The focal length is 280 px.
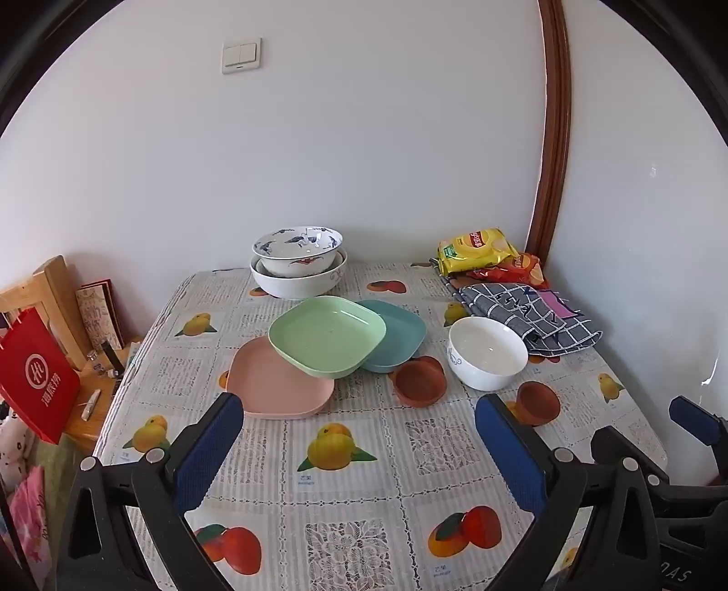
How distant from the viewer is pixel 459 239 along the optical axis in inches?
24.25

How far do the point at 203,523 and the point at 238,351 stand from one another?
9.57 inches

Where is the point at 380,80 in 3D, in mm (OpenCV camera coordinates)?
(45, -523, 453)

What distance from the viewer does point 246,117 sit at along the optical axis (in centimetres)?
46.1

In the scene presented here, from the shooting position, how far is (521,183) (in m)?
0.631

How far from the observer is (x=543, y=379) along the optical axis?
0.379 m

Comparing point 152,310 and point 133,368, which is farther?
point 152,310

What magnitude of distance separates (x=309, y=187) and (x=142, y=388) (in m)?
0.525

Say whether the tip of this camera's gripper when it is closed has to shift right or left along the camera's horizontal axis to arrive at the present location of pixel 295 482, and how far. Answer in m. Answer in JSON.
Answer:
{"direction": "left", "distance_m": 0.068}

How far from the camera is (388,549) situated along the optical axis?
0.198 metres

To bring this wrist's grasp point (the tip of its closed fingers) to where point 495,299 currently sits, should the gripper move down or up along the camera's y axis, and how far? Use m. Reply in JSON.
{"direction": "up", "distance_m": 0.068}

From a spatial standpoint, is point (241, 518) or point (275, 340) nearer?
point (241, 518)

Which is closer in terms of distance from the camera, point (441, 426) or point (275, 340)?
point (441, 426)

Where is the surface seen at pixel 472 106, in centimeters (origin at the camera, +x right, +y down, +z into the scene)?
(27.5, -51.6, 50.0)

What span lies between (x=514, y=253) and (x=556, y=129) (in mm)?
429

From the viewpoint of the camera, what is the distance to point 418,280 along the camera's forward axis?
0.624 meters

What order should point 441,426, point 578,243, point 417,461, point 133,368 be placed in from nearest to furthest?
point 417,461 < point 441,426 < point 133,368 < point 578,243

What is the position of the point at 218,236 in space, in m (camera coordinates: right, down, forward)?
(-0.342, -0.195, 0.600)

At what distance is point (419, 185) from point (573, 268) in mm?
483

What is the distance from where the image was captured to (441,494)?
9.75 inches

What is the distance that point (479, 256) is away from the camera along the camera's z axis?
1.870ft

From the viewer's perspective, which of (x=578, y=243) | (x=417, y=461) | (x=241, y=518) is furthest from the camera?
(x=578, y=243)

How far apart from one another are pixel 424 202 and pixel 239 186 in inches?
17.45

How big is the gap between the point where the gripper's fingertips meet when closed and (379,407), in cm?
23.3

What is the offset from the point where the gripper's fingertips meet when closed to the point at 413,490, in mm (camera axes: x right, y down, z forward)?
(58, 150, 122)

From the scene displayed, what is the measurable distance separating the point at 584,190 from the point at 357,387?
29.46 inches

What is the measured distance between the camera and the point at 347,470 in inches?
10.73
